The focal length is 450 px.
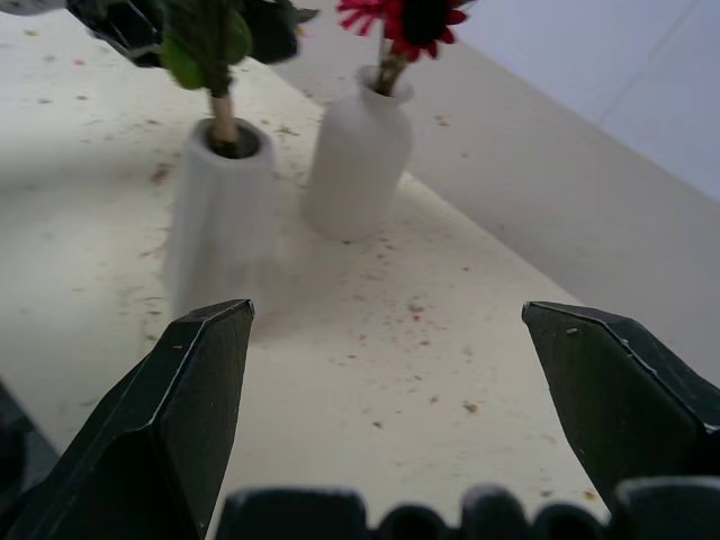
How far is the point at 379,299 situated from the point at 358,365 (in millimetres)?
66

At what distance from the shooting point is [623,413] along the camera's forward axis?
69 mm

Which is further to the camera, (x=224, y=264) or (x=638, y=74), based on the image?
(x=638, y=74)

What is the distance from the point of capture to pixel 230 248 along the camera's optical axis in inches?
9.86

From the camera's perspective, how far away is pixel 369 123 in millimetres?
326

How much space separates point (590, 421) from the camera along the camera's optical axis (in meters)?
0.078

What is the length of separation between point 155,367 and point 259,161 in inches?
6.77

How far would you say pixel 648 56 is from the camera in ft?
2.086

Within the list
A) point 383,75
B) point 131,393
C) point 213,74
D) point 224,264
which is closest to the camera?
point 131,393

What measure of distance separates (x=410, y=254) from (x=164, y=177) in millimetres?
232

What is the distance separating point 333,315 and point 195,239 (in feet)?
0.457

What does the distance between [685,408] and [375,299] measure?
321 mm

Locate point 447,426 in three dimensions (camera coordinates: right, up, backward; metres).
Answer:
(0.066, -0.117, -0.325)

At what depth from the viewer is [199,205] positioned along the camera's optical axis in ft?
0.775

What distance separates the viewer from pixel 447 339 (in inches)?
14.81

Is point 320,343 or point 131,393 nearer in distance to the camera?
point 131,393

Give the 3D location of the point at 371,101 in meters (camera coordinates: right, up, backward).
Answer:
(0.010, 0.120, -0.321)

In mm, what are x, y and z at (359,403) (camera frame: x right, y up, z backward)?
(1, -97, -317)

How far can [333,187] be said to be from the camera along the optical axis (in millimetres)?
362

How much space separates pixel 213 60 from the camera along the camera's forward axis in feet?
0.623

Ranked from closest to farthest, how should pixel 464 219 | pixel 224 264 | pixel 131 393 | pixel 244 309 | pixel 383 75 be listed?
1. pixel 131 393
2. pixel 244 309
3. pixel 224 264
4. pixel 383 75
5. pixel 464 219
